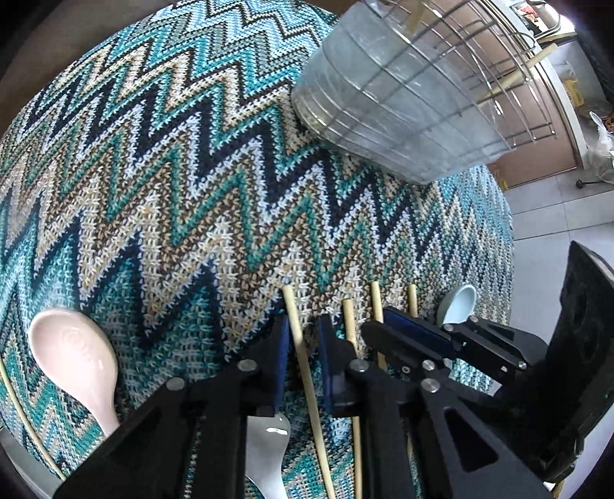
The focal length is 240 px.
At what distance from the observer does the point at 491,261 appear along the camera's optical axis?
235 millimetres

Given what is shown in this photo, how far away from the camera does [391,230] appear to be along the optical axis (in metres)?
0.158

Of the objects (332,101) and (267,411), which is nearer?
(267,411)

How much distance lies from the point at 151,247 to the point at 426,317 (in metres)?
0.191

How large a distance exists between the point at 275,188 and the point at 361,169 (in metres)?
0.067

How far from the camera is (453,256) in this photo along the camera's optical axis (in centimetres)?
19.2

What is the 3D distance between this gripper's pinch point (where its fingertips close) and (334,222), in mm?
60

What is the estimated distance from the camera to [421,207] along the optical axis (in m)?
0.178

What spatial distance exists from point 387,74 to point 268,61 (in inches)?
4.41

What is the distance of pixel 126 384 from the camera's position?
0.080m

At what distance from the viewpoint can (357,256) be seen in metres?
0.143

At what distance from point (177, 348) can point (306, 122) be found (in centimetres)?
14.9

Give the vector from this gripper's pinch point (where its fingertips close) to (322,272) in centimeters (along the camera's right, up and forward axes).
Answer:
(1.0, 2.7, 0.1)

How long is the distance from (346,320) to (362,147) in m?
0.110

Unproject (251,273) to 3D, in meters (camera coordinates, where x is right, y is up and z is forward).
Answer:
(-0.026, -0.007, 0.115)

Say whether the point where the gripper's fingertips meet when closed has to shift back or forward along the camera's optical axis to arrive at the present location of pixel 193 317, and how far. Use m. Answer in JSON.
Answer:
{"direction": "back", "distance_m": 0.029}

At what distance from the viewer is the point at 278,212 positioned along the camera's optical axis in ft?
0.411

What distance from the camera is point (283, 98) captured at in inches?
5.36

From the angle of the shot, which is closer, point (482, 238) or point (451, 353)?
point (451, 353)

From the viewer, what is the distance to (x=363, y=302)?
14.1cm

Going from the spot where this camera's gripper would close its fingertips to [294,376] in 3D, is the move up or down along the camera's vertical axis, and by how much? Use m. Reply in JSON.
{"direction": "down", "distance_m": 0.030}

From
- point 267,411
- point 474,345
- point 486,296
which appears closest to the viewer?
point 267,411

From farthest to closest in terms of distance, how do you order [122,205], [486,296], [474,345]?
[486,296] → [474,345] → [122,205]

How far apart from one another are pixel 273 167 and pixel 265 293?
0.070 meters

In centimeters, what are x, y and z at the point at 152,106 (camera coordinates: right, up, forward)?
(-9.1, 9.2, 9.8)

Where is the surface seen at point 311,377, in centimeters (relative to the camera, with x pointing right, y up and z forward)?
(0.4, -6.7, 12.0)
